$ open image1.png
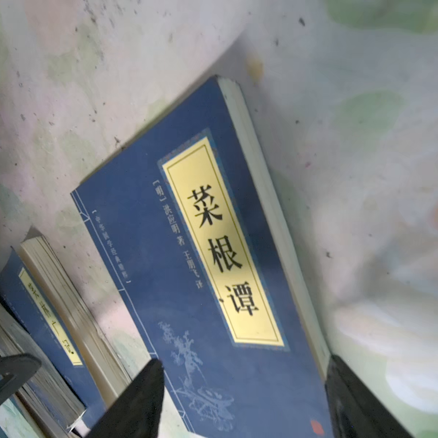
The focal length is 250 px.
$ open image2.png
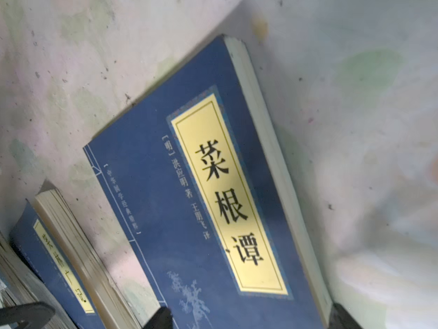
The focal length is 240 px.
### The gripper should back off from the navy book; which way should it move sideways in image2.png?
right

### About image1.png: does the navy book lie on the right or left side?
left

